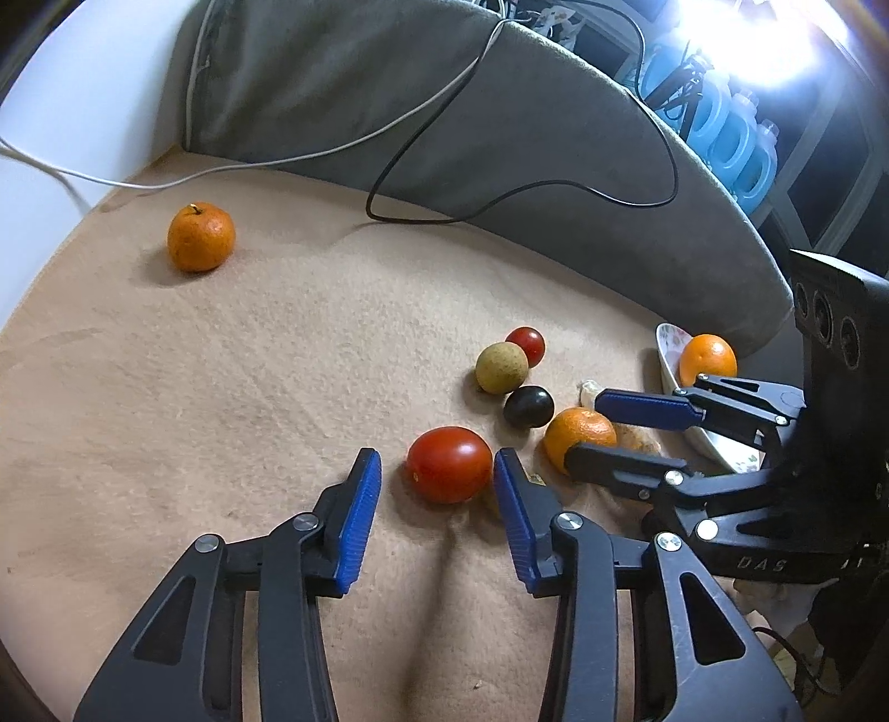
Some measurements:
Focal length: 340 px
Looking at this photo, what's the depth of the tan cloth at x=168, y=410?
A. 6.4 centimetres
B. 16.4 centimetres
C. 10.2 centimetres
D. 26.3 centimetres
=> C
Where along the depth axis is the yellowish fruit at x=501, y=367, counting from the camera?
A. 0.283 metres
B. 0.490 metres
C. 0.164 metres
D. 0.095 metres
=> C
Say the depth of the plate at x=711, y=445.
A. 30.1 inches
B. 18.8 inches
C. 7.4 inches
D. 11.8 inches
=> C
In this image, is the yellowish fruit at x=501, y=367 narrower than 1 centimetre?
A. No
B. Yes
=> A
